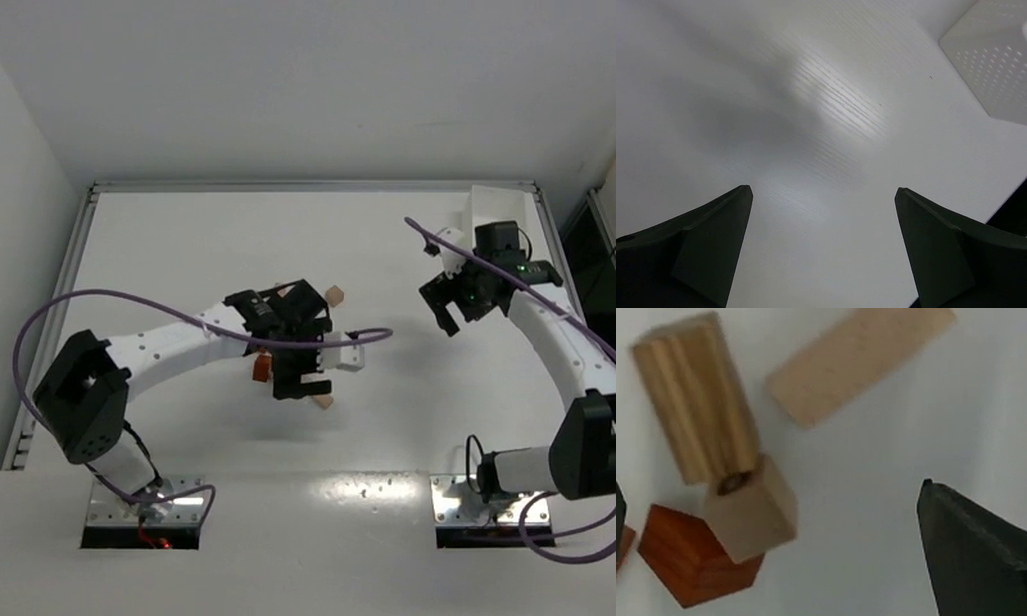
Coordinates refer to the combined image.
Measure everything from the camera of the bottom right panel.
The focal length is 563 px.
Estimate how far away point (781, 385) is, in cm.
22.6
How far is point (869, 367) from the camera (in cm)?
22.0
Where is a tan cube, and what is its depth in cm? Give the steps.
Position in the image: (752, 507)
Endpoints: (716, 537), (790, 487)
Span in the image = √((790 - 716)² + (537 - 487)²) = 89 px
True span ≈ 3.9 cm
Distance = focal length · true span / span in the image = 563 · 3.9 / 89 = 24.7 cm
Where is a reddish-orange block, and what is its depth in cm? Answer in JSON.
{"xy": [699, 560], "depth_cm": 23.8}
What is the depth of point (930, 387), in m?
0.236
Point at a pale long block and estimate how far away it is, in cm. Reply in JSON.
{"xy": [860, 344], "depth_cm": 21.9}
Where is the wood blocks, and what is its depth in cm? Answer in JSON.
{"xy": [705, 443], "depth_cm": 21.5}
